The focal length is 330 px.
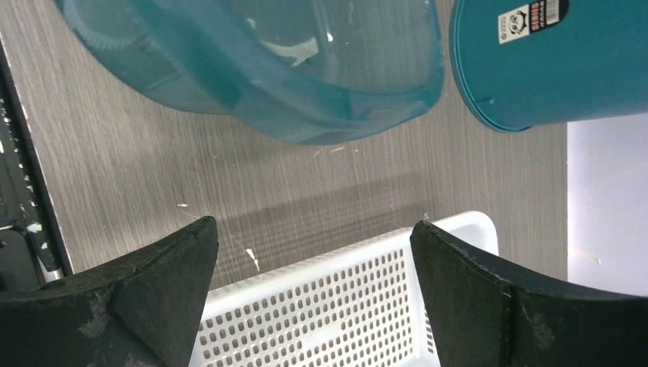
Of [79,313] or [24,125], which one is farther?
[24,125]

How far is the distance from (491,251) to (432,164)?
0.136 m

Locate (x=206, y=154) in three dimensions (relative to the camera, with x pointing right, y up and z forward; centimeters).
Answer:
(-10.7, 3.1, 31.1)

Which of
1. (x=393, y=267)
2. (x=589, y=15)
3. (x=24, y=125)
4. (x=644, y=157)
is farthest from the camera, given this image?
(x=644, y=157)

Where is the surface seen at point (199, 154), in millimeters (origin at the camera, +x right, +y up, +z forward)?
(-113, 31, 309)

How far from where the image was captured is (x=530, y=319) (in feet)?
0.217

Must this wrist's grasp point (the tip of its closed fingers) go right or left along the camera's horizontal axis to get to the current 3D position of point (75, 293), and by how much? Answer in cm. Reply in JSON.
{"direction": "left", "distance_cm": 4.6}

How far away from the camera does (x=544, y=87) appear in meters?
0.357

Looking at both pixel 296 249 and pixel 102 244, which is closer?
pixel 102 244

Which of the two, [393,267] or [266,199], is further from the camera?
[393,267]

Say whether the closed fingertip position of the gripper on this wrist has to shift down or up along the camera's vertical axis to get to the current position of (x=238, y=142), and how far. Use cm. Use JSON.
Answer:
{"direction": "up", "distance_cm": 6.2}

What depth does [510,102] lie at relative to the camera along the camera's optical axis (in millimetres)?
403

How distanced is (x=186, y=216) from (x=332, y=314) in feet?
0.655

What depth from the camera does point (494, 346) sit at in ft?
0.263

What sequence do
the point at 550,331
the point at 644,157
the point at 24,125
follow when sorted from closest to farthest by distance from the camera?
the point at 550,331, the point at 24,125, the point at 644,157

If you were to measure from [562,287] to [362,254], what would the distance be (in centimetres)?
20.8

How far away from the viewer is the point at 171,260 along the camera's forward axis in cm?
10.3

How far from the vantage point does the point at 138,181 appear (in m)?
0.290

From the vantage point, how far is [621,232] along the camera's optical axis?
530 millimetres

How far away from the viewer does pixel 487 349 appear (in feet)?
0.272

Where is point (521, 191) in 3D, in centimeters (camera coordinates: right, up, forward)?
(31.7, -0.6, 51.6)

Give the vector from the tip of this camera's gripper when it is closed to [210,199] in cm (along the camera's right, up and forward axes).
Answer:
(-10.2, 0.7, 16.8)

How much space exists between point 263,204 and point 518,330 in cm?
28.9

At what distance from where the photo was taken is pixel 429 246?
4.90 inches

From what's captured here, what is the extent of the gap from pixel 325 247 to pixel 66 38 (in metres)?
0.301

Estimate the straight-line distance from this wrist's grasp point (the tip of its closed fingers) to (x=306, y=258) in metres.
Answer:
0.229

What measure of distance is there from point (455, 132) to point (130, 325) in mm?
442
